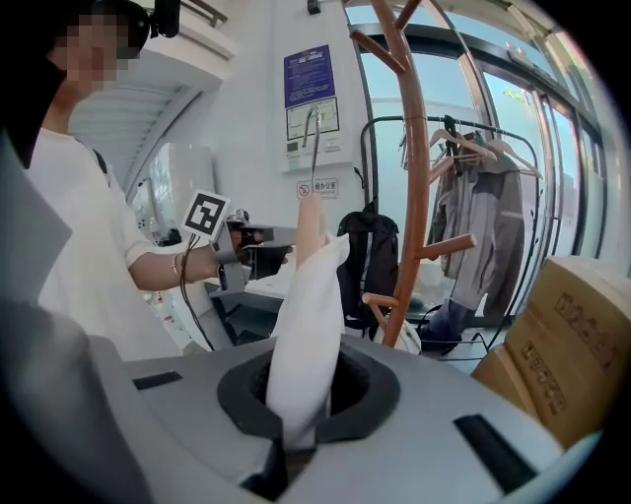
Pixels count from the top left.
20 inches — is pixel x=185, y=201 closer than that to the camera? No
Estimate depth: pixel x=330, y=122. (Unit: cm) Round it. Approximately 62 centimetres
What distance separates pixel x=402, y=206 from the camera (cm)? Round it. Approximately 88 centimetres
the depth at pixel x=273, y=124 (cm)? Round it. Approximately 72 centimetres
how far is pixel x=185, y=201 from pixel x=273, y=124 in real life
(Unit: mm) Approximately 747 millimetres
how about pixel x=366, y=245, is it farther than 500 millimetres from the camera Yes
